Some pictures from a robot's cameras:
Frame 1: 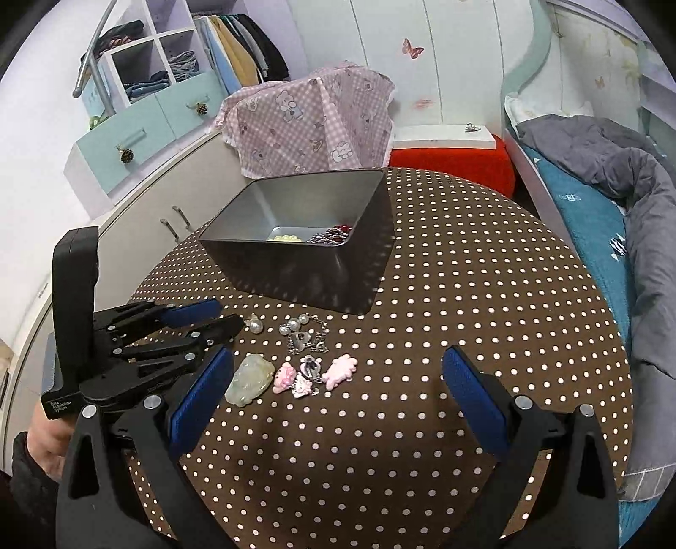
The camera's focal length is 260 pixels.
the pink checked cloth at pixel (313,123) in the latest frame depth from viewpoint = 827 mm.
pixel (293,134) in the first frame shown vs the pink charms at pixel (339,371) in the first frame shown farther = Pixel (293,134) in the first frame shown.
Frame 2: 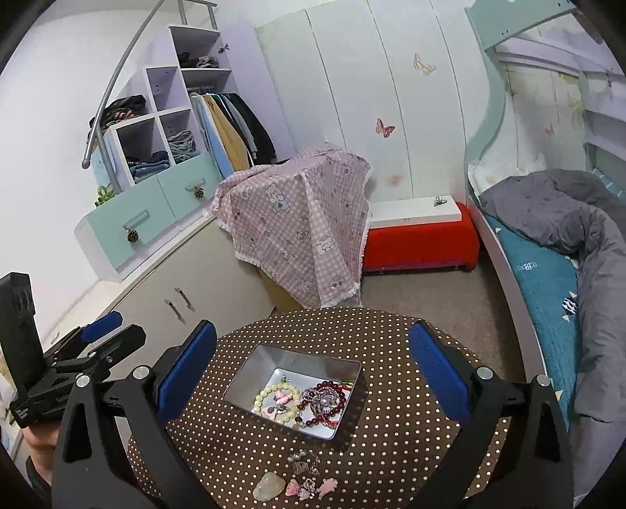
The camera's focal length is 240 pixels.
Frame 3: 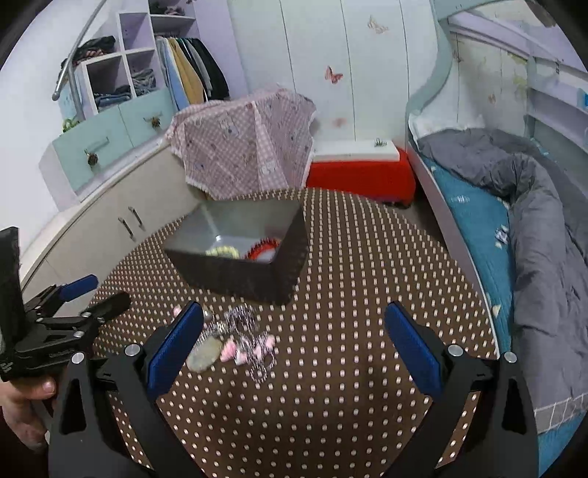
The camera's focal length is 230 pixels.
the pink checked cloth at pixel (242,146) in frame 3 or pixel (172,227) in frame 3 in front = Pixel (172,227) in frame 3.
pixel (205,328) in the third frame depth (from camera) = 218 mm.
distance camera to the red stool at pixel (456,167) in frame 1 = 1138 mm.
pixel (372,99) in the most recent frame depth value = 1262 mm.
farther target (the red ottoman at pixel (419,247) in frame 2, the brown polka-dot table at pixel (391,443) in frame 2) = The red ottoman.
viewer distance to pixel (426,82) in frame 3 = 1047 mm.
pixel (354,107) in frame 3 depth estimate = 1330 mm.
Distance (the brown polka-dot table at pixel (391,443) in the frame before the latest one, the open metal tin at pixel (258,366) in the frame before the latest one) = 196 mm.
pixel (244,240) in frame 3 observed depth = 310 mm.
